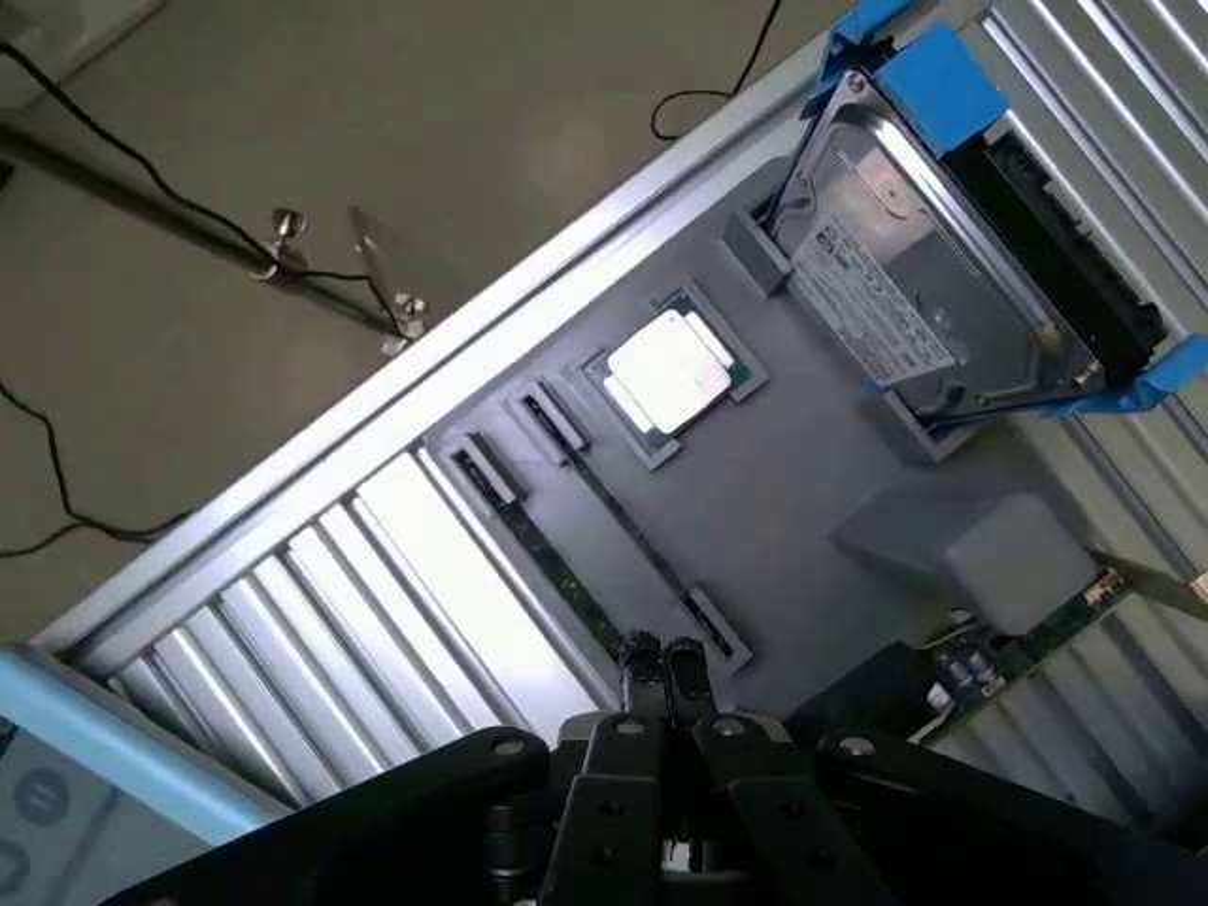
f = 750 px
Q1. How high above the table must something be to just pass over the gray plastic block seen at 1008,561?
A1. around 147 millimetres

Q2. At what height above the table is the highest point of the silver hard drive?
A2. around 153 millimetres

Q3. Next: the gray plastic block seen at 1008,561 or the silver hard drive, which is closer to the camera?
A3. the gray plastic block

